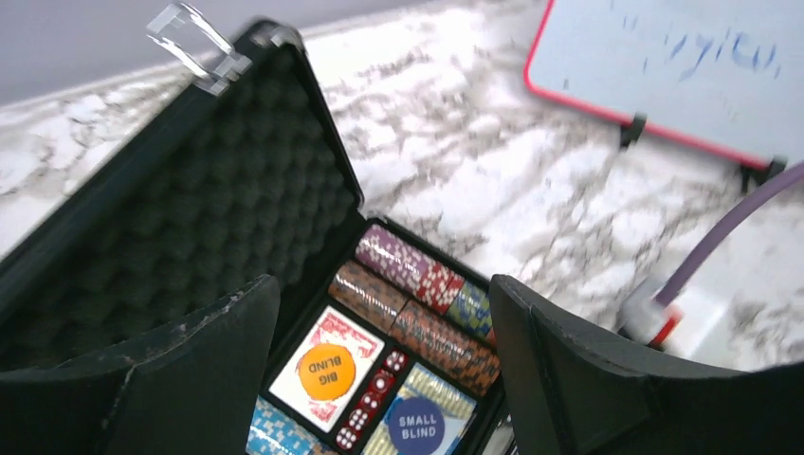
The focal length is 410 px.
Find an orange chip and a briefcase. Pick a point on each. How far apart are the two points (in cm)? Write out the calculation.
Orange chip: at (327, 369), depth ≈ 36.3 cm
Briefcase: at (219, 206), depth ≈ 26.1 cm
Gap across the image ≈ 14.7 cm
Depth gap = 36.3 - 26.1 = 10.2 cm
Total distance = √(gap across the image² + depth gap²) = √(14.7² + 10.2²) = 17.9 cm
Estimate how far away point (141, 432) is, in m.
0.071
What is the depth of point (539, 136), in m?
0.495
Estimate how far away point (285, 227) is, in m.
0.333
